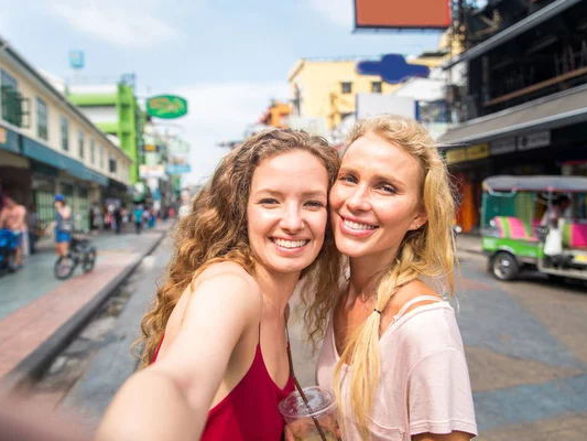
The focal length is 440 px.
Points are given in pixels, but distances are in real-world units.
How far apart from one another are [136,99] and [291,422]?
40826mm

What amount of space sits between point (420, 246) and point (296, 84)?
1858 inches

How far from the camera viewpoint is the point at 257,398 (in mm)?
1397

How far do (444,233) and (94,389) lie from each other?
3.80m

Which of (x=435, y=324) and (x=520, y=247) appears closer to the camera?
(x=435, y=324)

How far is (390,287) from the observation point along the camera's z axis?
155 cm

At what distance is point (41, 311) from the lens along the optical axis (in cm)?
667

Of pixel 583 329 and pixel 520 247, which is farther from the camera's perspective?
pixel 520 247

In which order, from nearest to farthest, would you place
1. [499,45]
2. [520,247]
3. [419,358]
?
[419,358] → [520,247] → [499,45]

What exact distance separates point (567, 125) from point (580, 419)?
38.1 ft

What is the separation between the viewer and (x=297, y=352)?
5.14 m

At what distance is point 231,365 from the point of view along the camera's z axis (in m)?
1.33

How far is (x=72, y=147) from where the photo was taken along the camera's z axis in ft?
66.6

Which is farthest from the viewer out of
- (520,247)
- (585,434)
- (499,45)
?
(499,45)

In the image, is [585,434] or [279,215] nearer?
[279,215]

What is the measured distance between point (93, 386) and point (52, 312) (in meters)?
2.97

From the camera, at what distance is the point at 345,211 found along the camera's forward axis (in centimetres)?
168

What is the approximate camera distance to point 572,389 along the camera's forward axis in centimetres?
406

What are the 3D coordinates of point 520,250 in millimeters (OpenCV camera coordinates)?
(4750, 635, 9257)

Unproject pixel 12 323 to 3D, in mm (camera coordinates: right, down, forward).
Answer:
(-3818, 1400, 5934)

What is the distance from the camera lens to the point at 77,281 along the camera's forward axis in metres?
9.41

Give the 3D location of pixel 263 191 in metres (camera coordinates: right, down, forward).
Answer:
(-0.11, -0.11, 1.61)

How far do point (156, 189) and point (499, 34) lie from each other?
43.0 m
